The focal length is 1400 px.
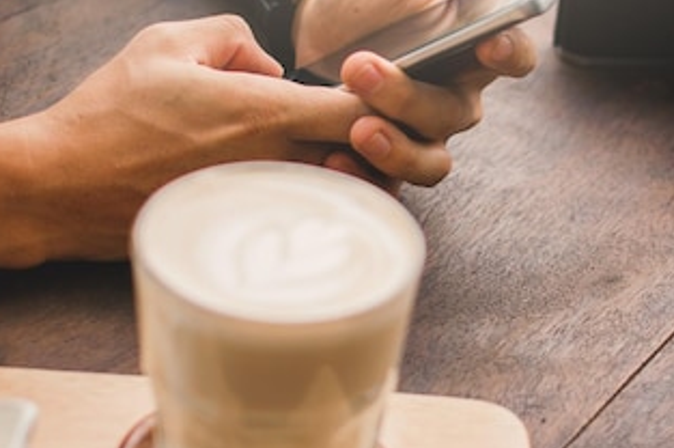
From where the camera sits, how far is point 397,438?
2.11 ft

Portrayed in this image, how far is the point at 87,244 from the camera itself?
0.75 metres

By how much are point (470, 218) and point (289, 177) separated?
0.92ft

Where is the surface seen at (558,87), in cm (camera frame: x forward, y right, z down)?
(95, 15, -9)

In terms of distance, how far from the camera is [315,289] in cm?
51

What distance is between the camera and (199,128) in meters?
0.76

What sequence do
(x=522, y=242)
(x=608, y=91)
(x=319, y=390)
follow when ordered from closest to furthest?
(x=319, y=390)
(x=522, y=242)
(x=608, y=91)

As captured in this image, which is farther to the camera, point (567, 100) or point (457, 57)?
point (567, 100)

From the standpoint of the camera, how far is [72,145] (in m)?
0.76

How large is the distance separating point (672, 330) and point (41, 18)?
475mm

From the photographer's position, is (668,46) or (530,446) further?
(668,46)

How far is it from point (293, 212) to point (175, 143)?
0.75 ft

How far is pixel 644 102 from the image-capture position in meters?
0.94

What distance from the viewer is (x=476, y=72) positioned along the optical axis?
807 mm

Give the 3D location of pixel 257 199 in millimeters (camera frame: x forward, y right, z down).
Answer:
(552, -31, -10)

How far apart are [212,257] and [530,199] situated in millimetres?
365

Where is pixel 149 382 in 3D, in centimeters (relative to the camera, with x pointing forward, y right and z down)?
(62, -8, 7)

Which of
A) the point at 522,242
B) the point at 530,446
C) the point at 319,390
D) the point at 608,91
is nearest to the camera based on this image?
the point at 319,390

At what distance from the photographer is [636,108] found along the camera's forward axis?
0.94 m

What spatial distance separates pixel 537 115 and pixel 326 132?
7.8 inches

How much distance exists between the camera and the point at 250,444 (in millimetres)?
549

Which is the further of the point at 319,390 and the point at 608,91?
the point at 608,91

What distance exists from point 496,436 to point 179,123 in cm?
25
